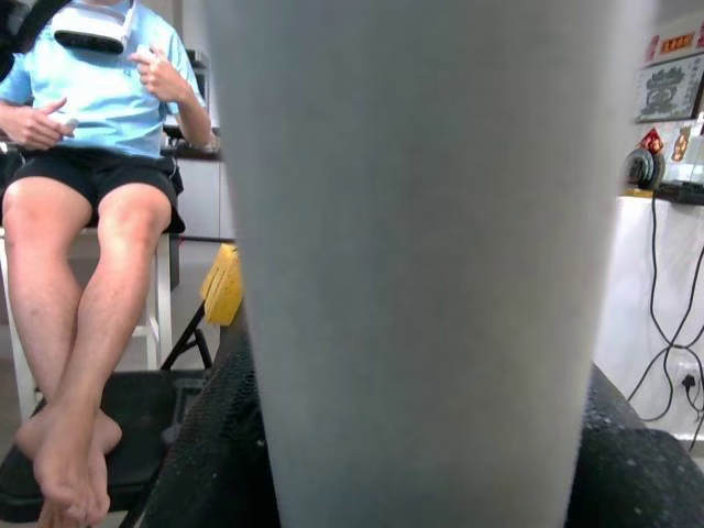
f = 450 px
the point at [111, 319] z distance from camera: 86.0 centimetres
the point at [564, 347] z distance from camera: 5.4 centimetres
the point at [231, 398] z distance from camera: 6.4 centimetres
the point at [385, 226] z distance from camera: 4.8 centimetres
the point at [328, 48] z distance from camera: 4.4 centimetres
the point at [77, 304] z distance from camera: 90.7 centimetres
